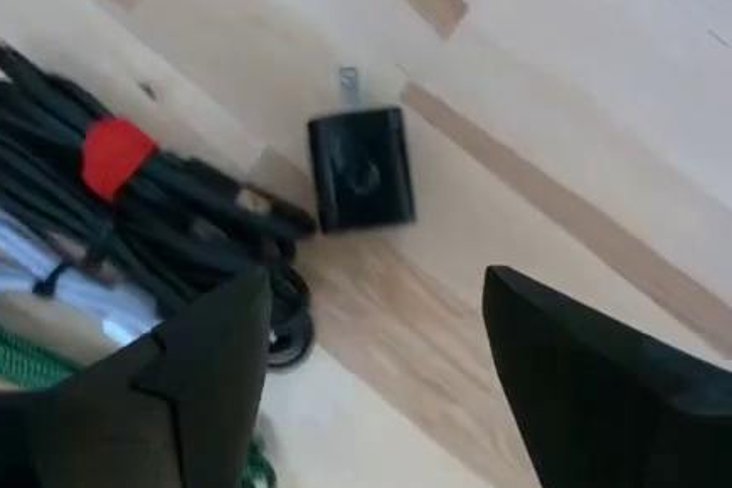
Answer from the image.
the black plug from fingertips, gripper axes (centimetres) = 0 left / 0 up / 7 forward
